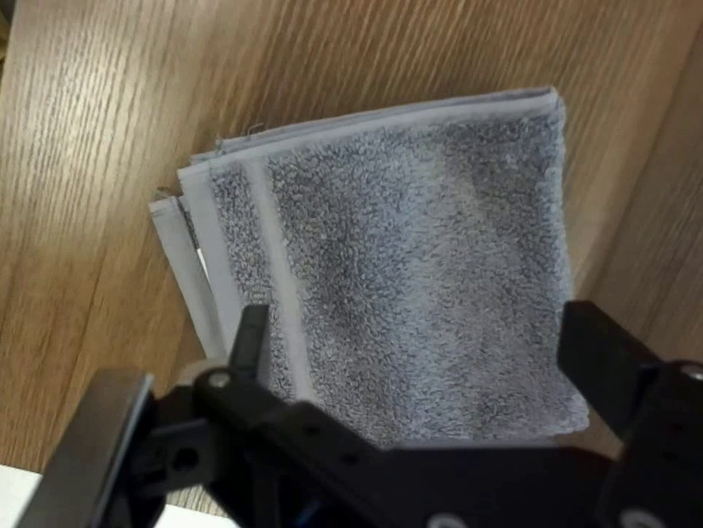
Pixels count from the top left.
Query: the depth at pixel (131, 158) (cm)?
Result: 24.6
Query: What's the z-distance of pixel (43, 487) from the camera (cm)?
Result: 8.1
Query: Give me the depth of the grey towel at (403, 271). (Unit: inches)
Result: 10.2
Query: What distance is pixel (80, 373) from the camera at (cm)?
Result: 27.0
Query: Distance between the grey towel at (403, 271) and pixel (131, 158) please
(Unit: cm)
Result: 13.8
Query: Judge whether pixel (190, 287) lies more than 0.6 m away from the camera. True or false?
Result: false
